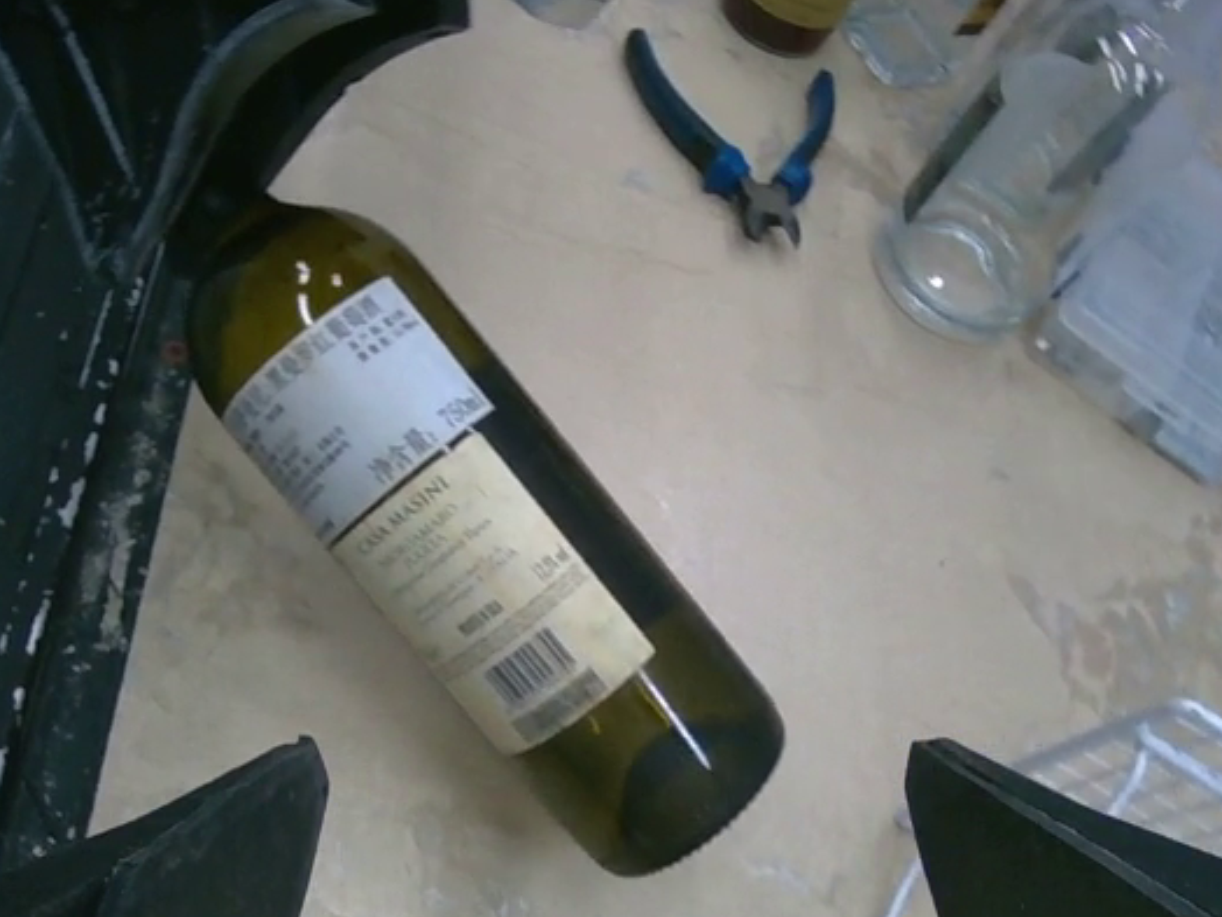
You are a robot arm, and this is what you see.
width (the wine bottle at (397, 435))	67mm
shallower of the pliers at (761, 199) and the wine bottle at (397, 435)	the wine bottle
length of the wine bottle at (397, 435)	214mm
